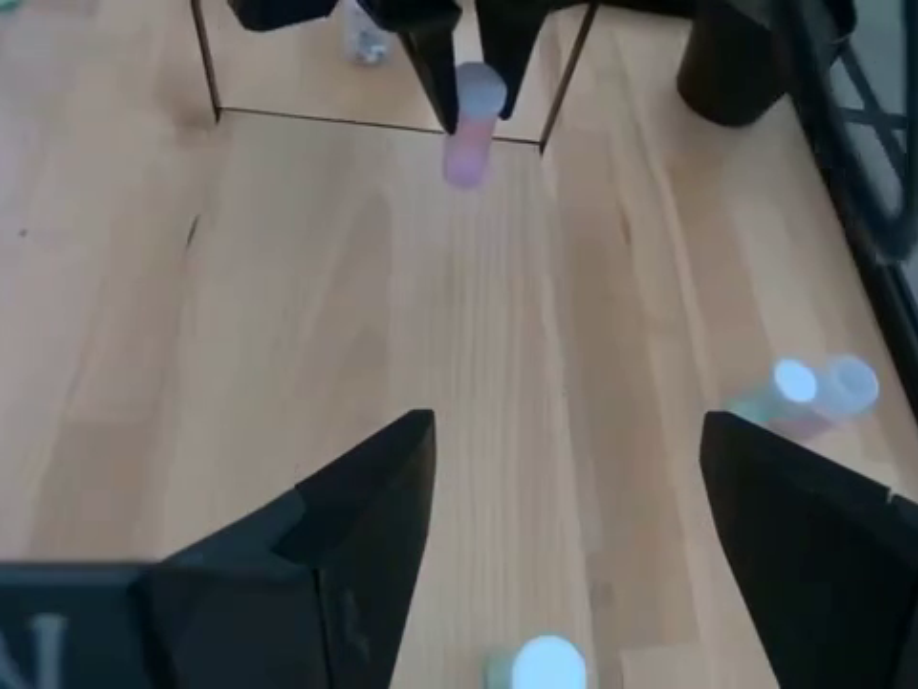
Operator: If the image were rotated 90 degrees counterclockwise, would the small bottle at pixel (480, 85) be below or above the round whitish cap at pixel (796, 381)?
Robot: below
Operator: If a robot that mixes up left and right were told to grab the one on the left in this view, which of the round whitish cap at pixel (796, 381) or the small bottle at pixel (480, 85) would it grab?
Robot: the round whitish cap
